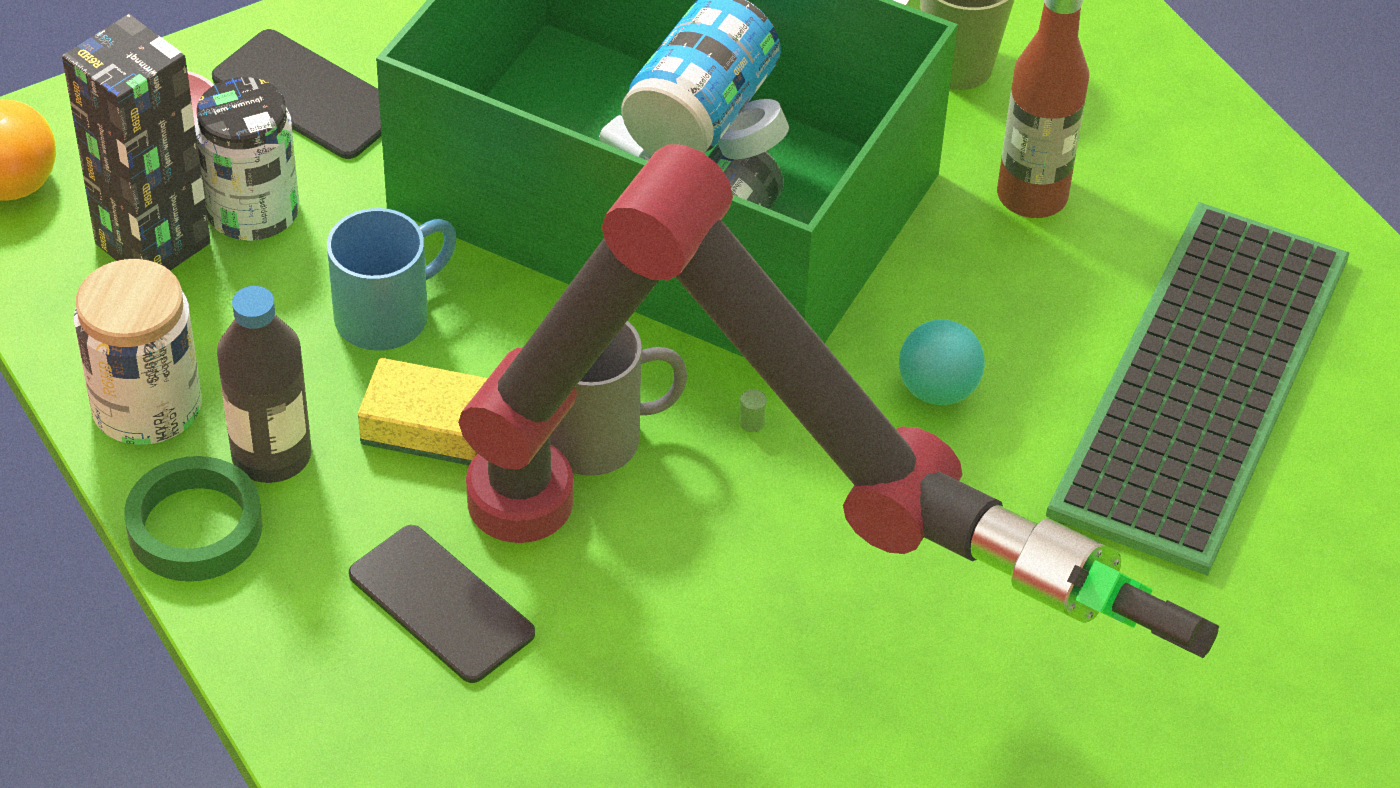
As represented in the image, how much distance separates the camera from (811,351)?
2074 millimetres

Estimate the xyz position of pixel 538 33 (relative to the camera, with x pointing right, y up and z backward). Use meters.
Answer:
(-0.140, 0.312, -2.675)

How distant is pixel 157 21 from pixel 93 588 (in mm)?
904

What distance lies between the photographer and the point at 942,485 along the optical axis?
7.010ft

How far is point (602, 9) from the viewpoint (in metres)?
2.634

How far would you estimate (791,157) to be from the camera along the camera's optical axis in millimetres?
2586

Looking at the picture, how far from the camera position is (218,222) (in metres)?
2.499

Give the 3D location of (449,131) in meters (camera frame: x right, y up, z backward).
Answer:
(-0.197, 0.206, -2.428)

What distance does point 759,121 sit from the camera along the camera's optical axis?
247.2 centimetres

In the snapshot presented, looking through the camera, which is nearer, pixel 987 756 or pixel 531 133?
pixel 987 756

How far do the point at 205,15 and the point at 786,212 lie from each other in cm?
162.2

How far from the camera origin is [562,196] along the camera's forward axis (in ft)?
7.924

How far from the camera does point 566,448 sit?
7.692 feet

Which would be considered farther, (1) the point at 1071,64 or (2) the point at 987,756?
(1) the point at 1071,64

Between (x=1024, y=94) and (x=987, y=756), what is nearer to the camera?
(x=987, y=756)

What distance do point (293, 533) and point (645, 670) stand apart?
0.292m

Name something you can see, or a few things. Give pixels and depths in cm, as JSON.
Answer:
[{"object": "keyboard", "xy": [1199, 388], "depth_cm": 241.7}]

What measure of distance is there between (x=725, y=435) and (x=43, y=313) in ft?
1.815
